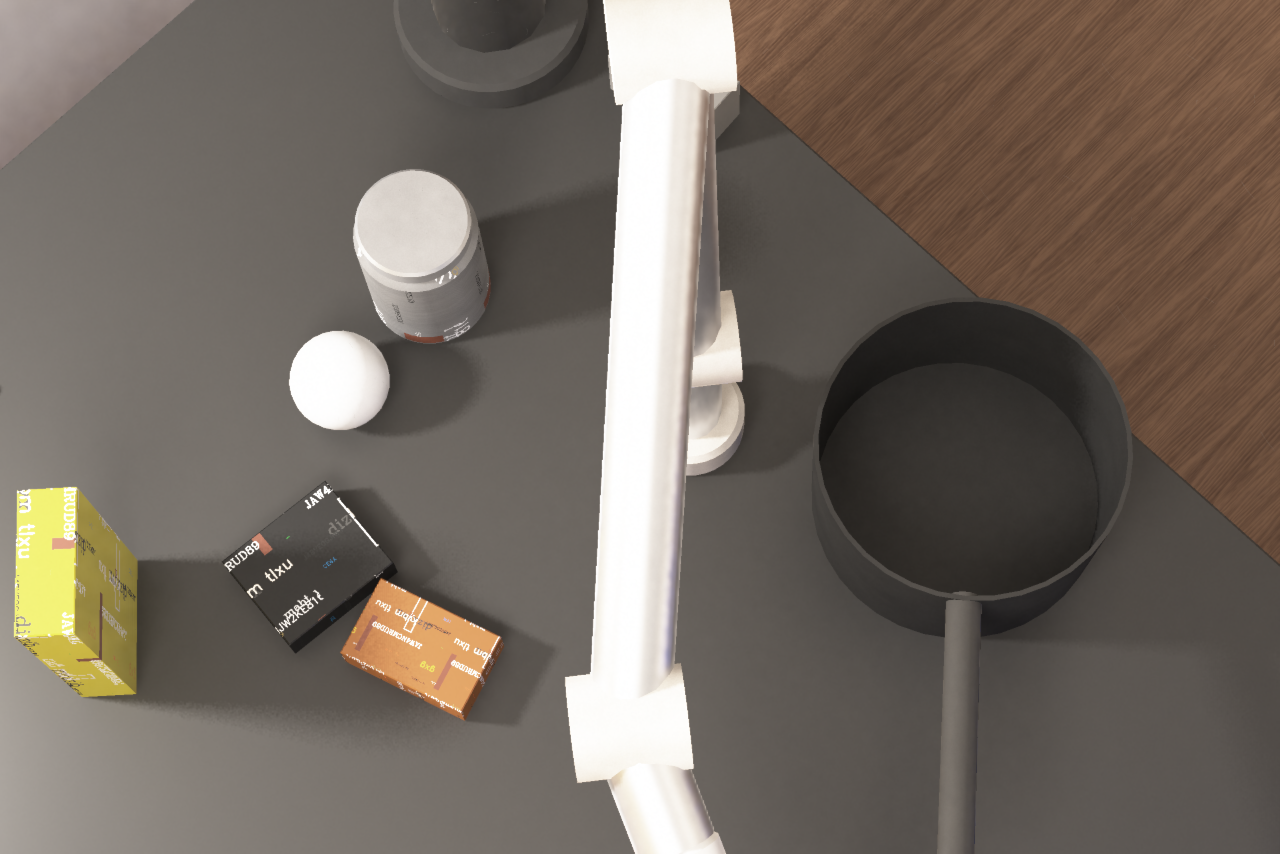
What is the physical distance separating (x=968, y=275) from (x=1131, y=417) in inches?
8.09

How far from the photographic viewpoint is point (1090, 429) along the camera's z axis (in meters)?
1.705

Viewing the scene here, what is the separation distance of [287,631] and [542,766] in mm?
188

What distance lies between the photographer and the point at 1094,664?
5.543ft

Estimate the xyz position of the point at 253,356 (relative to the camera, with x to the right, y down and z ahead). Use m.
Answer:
(-0.266, -0.048, 1.770)

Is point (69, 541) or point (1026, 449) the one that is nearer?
point (69, 541)

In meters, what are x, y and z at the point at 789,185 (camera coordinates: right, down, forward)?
(0.104, -0.169, 1.799)

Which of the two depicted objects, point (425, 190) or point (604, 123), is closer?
point (425, 190)

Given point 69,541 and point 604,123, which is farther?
point 604,123

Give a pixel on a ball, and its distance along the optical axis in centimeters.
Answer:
(339, 380), 169.5 centimeters

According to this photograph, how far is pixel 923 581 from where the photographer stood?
5.595 feet

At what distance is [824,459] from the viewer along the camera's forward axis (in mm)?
1733

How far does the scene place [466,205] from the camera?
1.666 meters

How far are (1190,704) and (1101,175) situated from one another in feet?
3.009

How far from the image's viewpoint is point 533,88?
5.918 ft

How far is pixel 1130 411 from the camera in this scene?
241.5 cm

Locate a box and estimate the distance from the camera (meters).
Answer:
(75, 592), 1.542 meters

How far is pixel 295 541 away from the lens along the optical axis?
66.99 inches

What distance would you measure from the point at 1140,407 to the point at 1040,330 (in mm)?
788
